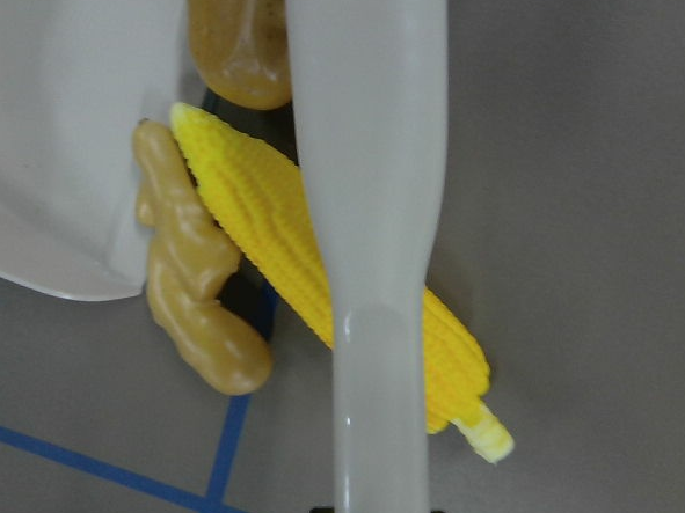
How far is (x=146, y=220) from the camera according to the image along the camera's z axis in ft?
0.87

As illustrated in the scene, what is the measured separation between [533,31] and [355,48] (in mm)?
146

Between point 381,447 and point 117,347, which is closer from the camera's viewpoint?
point 381,447

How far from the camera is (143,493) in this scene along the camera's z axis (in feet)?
1.01

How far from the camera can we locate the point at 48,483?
1.034 feet

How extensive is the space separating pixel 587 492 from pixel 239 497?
0.611 feet

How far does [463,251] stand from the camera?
25.8cm

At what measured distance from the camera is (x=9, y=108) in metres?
0.27

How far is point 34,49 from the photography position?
25.8 cm

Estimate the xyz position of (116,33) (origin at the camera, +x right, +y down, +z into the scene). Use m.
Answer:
(-0.107, -0.106, 0.251)

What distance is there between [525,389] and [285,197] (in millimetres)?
153

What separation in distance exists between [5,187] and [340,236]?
0.23 meters

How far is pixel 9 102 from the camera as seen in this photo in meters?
0.27

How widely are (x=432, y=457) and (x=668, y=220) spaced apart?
0.536ft

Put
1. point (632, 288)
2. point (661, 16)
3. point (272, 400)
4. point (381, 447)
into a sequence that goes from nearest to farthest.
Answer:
point (381, 447) → point (661, 16) → point (632, 288) → point (272, 400)

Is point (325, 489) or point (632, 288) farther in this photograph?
point (325, 489)

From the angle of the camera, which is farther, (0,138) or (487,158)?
(0,138)

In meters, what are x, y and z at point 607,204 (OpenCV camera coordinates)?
(0.121, -0.024, 0.247)

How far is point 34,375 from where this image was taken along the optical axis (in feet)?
0.98

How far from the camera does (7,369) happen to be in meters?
0.30

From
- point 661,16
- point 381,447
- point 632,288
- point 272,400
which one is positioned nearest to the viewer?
point 381,447

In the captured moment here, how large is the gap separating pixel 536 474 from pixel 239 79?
9.64 inches

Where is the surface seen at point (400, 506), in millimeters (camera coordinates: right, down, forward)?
(13, 56, 121)
